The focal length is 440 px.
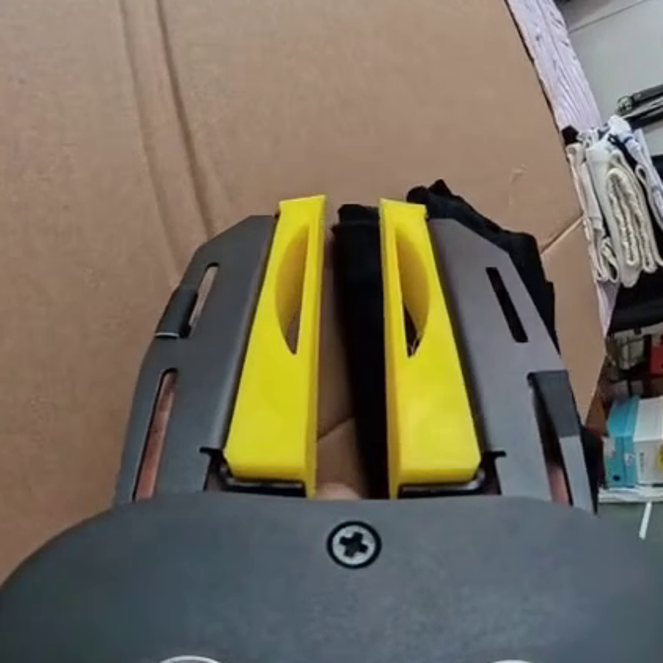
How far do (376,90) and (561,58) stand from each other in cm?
199.1

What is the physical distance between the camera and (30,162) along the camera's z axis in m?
0.255

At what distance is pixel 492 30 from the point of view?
0.980m

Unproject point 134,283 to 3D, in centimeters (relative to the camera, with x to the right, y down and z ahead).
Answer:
(-14.9, -3.1, 31.6)

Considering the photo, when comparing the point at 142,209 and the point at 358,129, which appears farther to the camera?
the point at 358,129

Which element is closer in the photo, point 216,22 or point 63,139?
point 63,139

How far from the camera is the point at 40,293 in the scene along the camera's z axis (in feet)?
0.873

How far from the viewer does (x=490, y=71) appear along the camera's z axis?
918 mm

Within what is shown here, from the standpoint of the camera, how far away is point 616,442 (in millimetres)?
3636

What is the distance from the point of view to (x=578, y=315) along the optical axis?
1.154m

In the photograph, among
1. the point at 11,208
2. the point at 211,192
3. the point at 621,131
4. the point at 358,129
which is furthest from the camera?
the point at 621,131

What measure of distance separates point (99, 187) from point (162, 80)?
0.121m

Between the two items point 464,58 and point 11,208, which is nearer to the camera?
point 11,208

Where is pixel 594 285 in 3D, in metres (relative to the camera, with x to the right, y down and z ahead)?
(0.887, -0.115, 1.343)

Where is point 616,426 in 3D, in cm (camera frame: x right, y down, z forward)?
(271.7, 107.3, 382.3)

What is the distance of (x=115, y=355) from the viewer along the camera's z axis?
1.002 feet

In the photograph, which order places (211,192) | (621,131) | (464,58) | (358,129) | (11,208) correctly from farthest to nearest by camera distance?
1. (621,131)
2. (464,58)
3. (358,129)
4. (211,192)
5. (11,208)

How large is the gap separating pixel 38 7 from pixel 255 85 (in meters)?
0.231

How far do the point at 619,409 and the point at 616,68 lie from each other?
11.067 feet

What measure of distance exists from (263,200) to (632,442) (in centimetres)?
436.9

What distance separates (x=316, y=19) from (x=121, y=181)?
14.55 inches

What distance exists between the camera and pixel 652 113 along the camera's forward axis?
2.940 meters

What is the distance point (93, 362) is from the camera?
0.961ft
